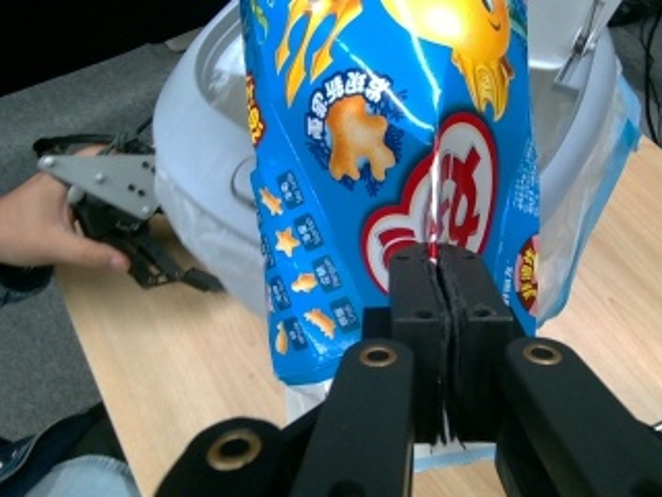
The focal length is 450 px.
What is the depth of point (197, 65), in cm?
20.5
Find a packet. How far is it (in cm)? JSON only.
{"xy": [392, 119], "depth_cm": 10.8}
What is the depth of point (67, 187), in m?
0.342
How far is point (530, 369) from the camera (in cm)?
6.7
